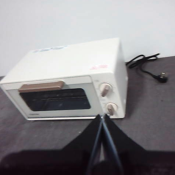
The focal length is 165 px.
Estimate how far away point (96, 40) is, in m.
0.766
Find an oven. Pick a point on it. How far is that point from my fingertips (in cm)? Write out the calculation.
Where the fingertips would meet: pixel (102, 118), depth ≈ 13.4 cm
Oven: pixel (70, 81), depth ≈ 45.4 cm
Ahead = object depth − fingertip depth = 45.4 − 13.4 = 32.0 cm
Right of the fingertips ≈ -8.8 cm
Down from the fingertips ≈ -3.9 cm
Distance = √(ahead² + right² + down²) = √(32.0² + (-8.8)² + (-3.9)²) = 33.4 cm
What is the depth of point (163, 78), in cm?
63.8
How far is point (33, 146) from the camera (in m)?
0.547
